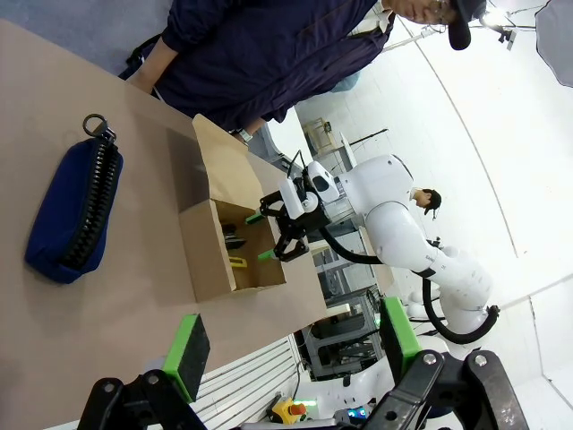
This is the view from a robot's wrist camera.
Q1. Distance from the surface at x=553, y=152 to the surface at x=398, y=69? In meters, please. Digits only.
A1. 2.43

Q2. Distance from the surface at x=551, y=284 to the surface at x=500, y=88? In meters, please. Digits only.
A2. 2.62

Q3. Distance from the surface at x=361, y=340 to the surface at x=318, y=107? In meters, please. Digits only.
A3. 3.32

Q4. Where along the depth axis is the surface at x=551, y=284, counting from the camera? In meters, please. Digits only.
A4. 2.95

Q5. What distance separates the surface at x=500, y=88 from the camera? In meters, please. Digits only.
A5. 3.44

